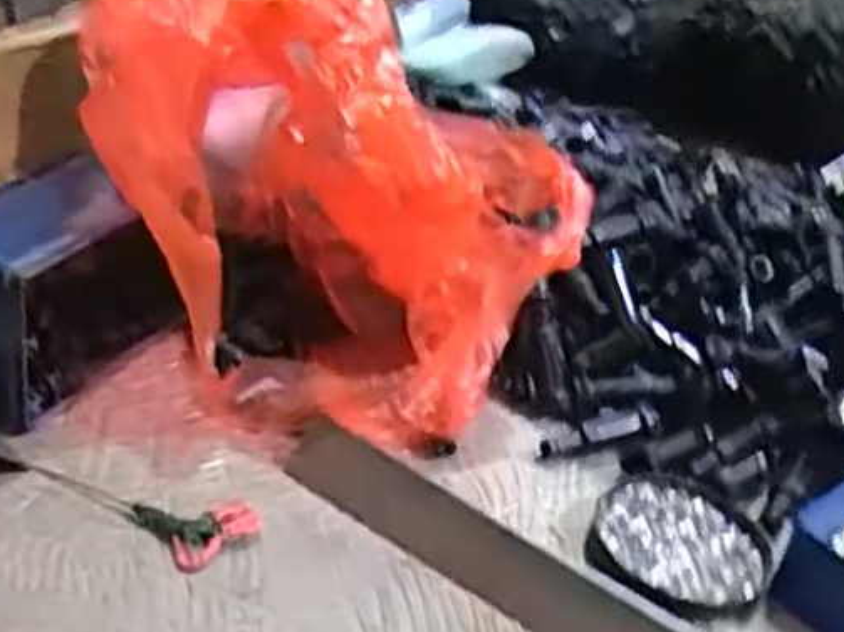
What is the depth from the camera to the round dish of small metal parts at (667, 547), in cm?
54.7
